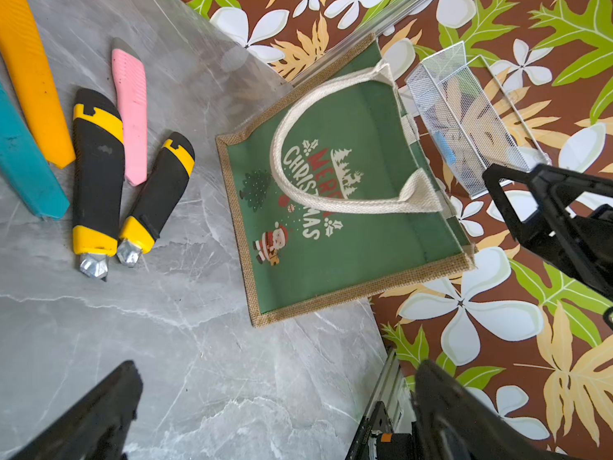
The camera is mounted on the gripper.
For the next grasp on the pink knife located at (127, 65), shift left or shift right? left
How far are you from the yellow-and-black cutter located at (168, 178)? Measure from the fingertips. (Unit: centimetres) 24.1
At what distance from the camera does the pink knife appear? (Unit: centimetres) 29.6
